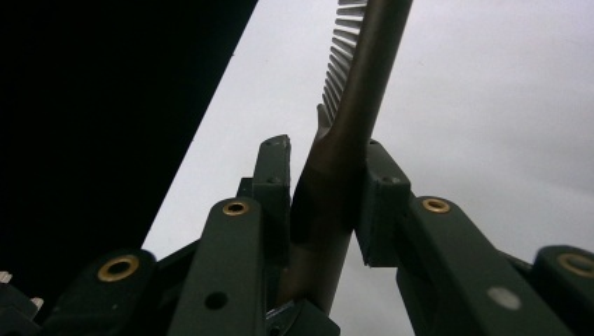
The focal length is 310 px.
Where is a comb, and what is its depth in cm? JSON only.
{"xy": [371, 20], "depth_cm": 7.4}
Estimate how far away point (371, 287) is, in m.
0.193
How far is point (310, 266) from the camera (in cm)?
9.4
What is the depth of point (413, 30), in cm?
23.8
